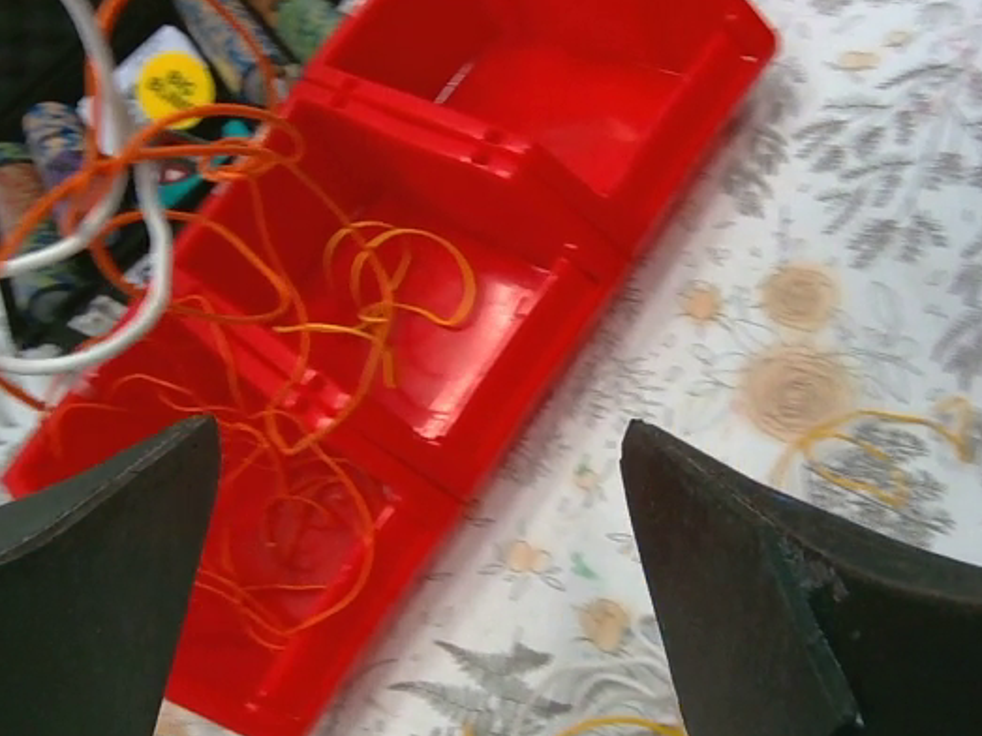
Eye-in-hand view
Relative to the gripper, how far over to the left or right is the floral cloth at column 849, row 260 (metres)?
0.172 m to the right.

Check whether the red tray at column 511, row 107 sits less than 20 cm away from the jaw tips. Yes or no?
No.

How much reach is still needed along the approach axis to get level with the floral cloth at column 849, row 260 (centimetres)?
Around 13.8 cm.

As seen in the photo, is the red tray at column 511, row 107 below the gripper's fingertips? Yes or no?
No.

